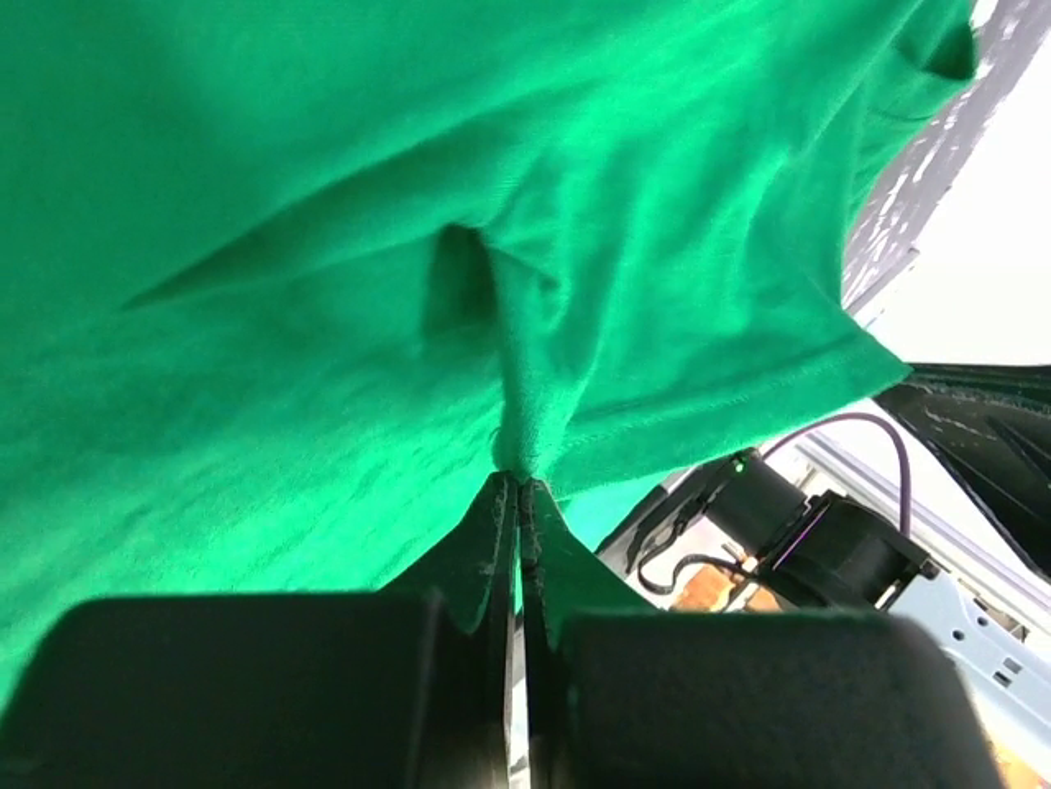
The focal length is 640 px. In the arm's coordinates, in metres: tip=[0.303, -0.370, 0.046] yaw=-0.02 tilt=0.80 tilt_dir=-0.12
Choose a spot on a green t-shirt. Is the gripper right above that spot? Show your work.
Green t-shirt: at (340, 253)
Spot straight below the gripper: (445, 417)
Offset right in the picture ≈ -0.016 m
Offset up in the picture ≈ 0.064 m
Picture right, in the arm's axes = (cos(yaw), sin(yaw)) = (cos(-0.02), sin(-0.02)) = (1.000, -0.020)
Picture up, in the arm's axes = (-sin(yaw), cos(yaw)) = (0.020, 1.000)
Move = offset right × picture right + offset up × picture up = -0.016 × (1.000, -0.020) + 0.064 × (0.020, 1.000) = (-0.015, 0.064) m
Goal = tip + move = (0.303, -0.370) + (-0.015, 0.064) = (0.288, -0.306) m
Distance to move = √((-0.015)² + 0.064²) = 0.066 m
Lined up (within 0.02 m)? 0.066 ≥ 0.02, so no
